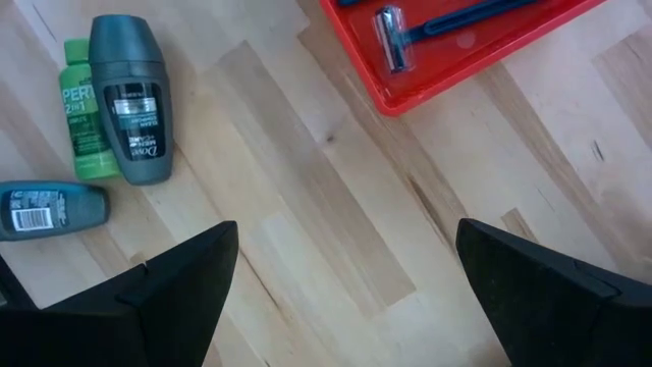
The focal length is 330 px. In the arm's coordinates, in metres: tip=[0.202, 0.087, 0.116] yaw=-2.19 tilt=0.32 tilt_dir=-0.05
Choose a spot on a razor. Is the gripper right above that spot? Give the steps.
Razor: pixel (392, 39)
Going straight down, the gripper lands at: (373, 193)
Gap right in the picture ~ 0.012 m
Gap up in the picture ~ 0.100 m
Picture right, in the arm's axes = (cos(yaw), sin(yaw)) = (cos(-2.19), sin(-2.19)) = (-0.580, -0.814)
Picture up, in the arm's axes = (-sin(yaw), cos(yaw)) = (0.814, -0.580)
Move = gap right * picture right + gap up * picture up = 0.012 * (-0.580, -0.814) + 0.100 * (0.814, -0.580) = (0.074, -0.068) m
Target = tip + move = (0.202, 0.087) + (0.074, -0.068) = (0.276, 0.019) m
Distance to move = sqrt(0.074**2 + (-0.068)**2) = 0.100 m
Lined up (within 0.02 m)? 0.100 >= 0.02, so no
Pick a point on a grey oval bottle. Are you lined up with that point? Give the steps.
Grey oval bottle: pixel (130, 97)
Going straight down, the gripper lands at: (373, 193)
Gap right in the picture ~ -0.152 m
Gap up in the picture ~ 0.064 m
Picture right, in the arm's axes = (cos(yaw), sin(yaw)) = (cos(-2.19), sin(-2.19)) = (-0.580, -0.814)
Picture up, in the arm's axes = (-sin(yaw), cos(yaw)) = (0.814, -0.580)
Move = gap right * picture right + gap up * picture up = -0.152 * (-0.580, -0.814) + 0.064 * (0.814, -0.580) = (0.140, 0.087) m
Target = tip + move = (0.202, 0.087) + (0.140, 0.087) = (0.342, 0.174) m
Distance to move = sqrt(0.140**2 + 0.087**2) = 0.165 m
Lined up (within 0.02 m)? 0.165 >= 0.02, so no
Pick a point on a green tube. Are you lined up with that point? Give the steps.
Green tube: pixel (78, 107)
Going straight down, the gripper lands at: (373, 193)
Gap right in the picture ~ -0.200 m
Gap up in the picture ~ 0.060 m
Picture right, in the arm's axes = (cos(yaw), sin(yaw)) = (cos(-2.19), sin(-2.19)) = (-0.580, -0.814)
Picture up, in the arm's axes = (-sin(yaw), cos(yaw)) = (0.814, -0.580)
Move = gap right * picture right + gap up * picture up = -0.200 * (-0.580, -0.814) + 0.060 * (0.814, -0.580) = (0.165, 0.128) m
Target = tip + move = (0.202, 0.087) + (0.165, 0.128) = (0.367, 0.215) m
Distance to move = sqrt(0.165**2 + 0.128**2) = 0.209 m
Lined up (within 0.02 m)? 0.209 >= 0.02, so no
